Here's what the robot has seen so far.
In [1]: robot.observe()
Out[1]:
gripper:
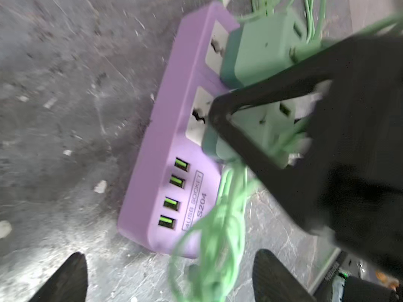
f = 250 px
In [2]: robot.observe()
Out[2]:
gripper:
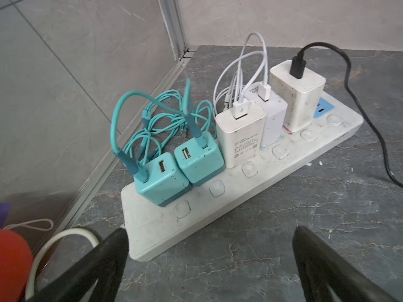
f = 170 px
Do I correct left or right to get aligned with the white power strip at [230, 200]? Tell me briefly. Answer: Right, that's it.
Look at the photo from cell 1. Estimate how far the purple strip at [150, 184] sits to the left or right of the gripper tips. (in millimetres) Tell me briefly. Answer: I'd say 11mm to the left.
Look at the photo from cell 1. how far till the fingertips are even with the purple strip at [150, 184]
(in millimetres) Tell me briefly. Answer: 56mm.
